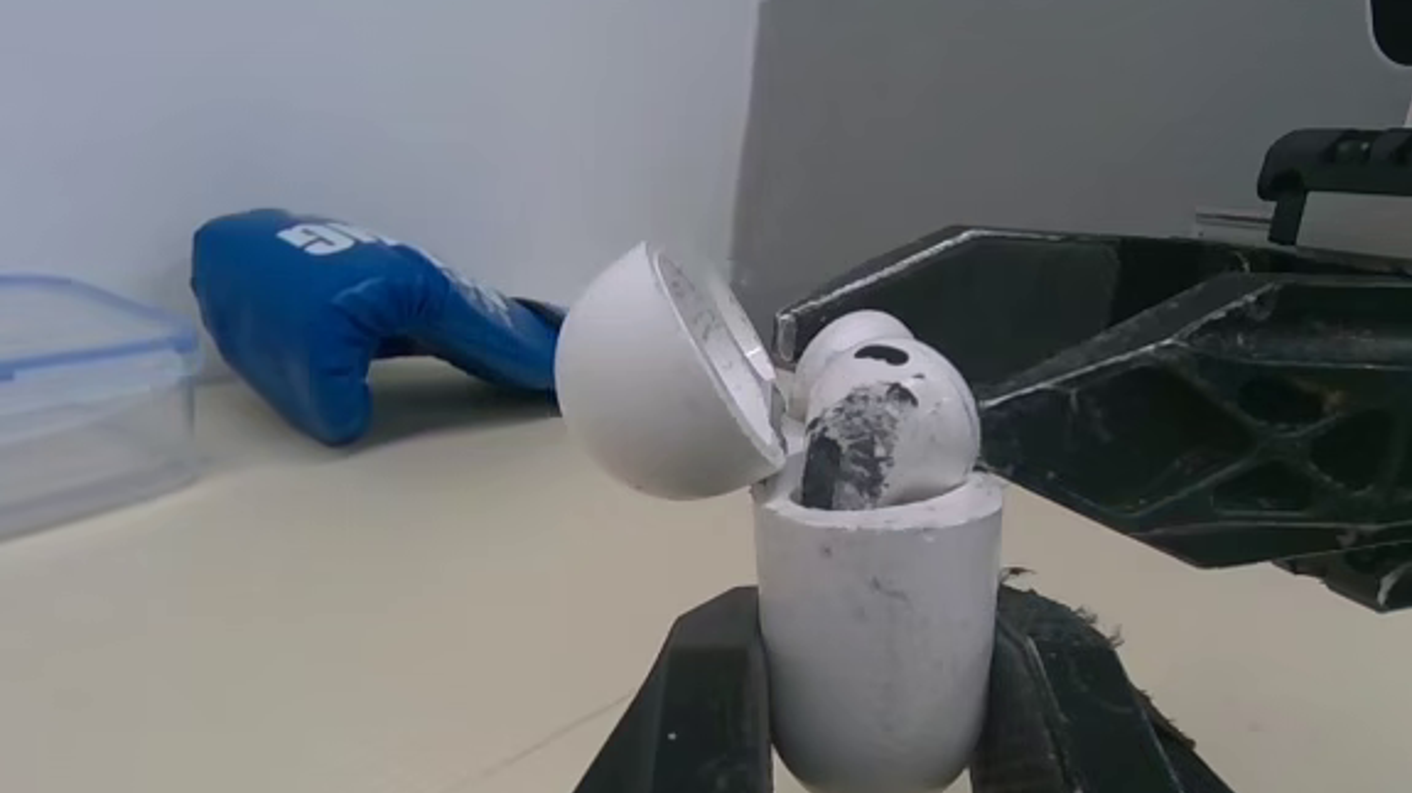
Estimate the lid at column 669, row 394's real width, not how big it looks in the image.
1.7 cm

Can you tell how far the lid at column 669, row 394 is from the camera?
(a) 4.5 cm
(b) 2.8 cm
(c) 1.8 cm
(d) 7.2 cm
d

